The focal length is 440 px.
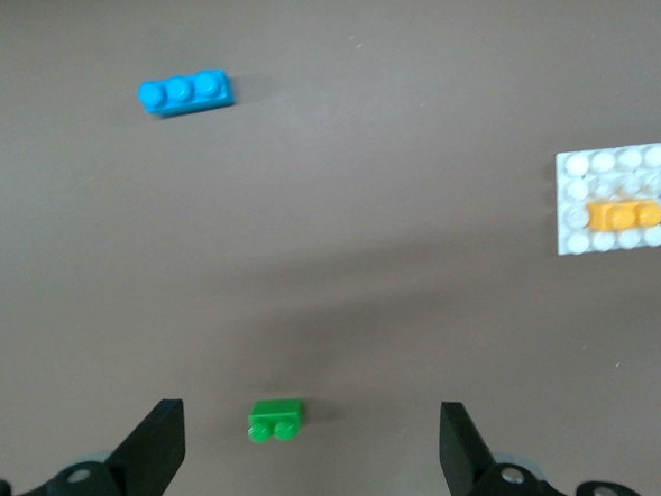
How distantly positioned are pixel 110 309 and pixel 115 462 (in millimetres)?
515

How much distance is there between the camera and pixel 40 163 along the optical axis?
54.7cm

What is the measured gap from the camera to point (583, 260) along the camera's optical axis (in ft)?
1.809

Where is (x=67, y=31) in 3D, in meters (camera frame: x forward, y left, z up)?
(0.519, 0.311, 0.256)

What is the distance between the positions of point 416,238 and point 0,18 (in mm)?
561

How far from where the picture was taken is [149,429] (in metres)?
0.128

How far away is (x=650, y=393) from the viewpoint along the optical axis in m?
0.579

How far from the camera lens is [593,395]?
581 mm

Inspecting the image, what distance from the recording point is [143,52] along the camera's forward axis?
521 millimetres

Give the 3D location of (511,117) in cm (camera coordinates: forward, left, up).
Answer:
(52.2, -22.0, 16.0)

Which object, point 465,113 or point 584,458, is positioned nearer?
point 465,113

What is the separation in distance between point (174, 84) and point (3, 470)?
0.593 metres

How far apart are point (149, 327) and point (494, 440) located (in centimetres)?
49.6

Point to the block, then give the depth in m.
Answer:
(624,214), 0.491 m

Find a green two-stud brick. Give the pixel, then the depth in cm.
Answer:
[276,420], 55.8 cm

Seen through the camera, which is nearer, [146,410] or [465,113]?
[465,113]

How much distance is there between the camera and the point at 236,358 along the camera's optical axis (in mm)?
586

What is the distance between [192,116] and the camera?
1.746 feet
